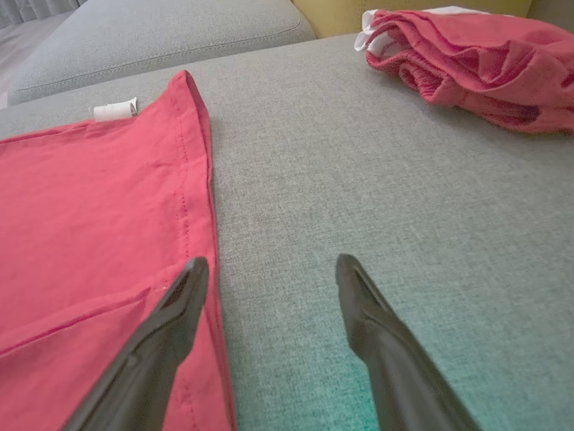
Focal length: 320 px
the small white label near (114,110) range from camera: 22cm
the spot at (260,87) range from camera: 26cm
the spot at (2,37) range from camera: 251cm
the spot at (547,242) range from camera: 14cm
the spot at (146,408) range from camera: 6cm
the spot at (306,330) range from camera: 12cm
